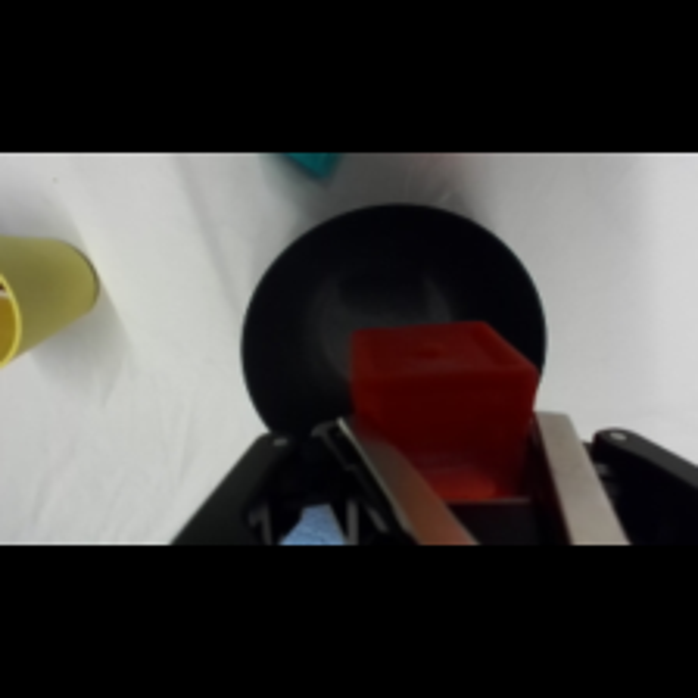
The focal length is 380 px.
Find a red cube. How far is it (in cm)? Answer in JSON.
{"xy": [459, 397], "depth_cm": 10.5}
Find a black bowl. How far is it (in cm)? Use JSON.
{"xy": [387, 266], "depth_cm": 25.3}
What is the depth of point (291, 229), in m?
0.251
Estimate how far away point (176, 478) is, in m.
0.316
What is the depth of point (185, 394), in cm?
29.2
